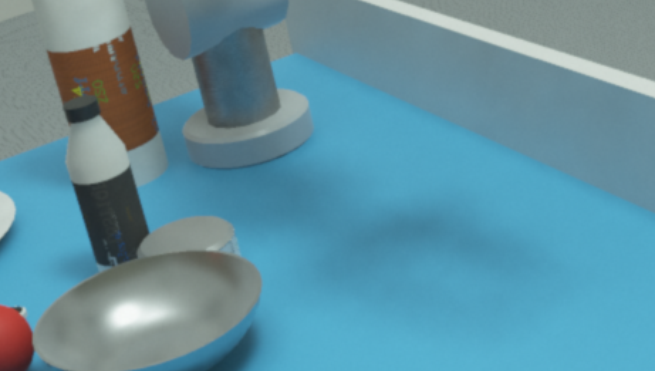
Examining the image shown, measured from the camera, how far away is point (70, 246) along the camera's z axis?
1240mm

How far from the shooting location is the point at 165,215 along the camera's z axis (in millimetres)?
1261

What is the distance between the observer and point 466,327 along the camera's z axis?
0.966 m

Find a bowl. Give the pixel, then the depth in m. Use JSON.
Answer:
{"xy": [149, 320], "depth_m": 1.057}

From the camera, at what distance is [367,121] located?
1.373 meters

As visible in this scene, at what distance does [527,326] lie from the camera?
951mm

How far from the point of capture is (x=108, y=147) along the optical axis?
111.2cm

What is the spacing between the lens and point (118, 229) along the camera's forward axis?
1.132 meters

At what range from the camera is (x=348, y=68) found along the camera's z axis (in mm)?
1504
